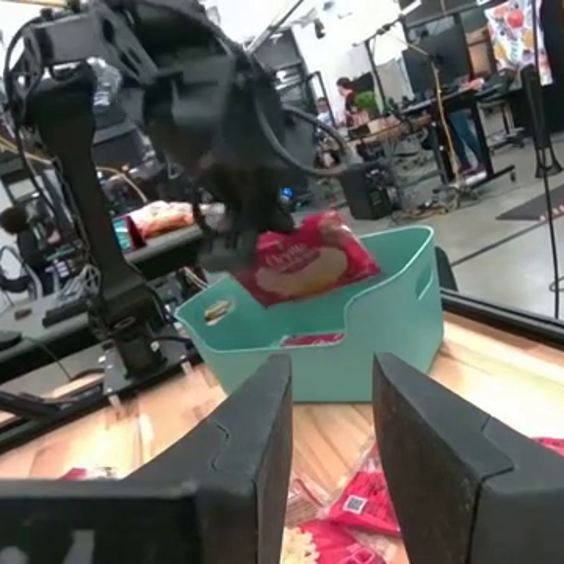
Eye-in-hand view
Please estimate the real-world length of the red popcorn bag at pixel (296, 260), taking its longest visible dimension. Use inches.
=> roughly 5.4 in
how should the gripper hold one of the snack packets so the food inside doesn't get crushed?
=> gently, by the sealed edge
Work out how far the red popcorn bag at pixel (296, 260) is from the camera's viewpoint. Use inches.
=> roughly 21.1 in
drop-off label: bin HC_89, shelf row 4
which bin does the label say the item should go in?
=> it should go in bin HC_89.
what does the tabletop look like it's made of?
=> it looks like it's made of light wood.
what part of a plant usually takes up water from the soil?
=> the roots
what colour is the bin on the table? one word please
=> teal
